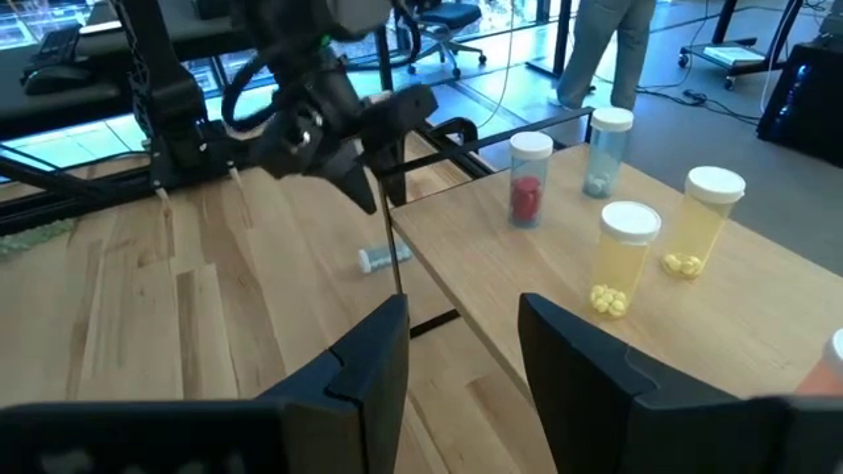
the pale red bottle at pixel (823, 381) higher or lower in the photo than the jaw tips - Lower.
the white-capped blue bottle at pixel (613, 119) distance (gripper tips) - 22.8 cm.
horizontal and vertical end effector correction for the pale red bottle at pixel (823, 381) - 12.4 cm to the right / 4.2 cm down.
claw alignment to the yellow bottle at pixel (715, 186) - 13.5 cm to the right / 0.4 cm up.
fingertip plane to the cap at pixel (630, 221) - 9.2 cm.
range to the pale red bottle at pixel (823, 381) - 14.5 cm.
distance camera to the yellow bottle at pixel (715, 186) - 21.6 cm.
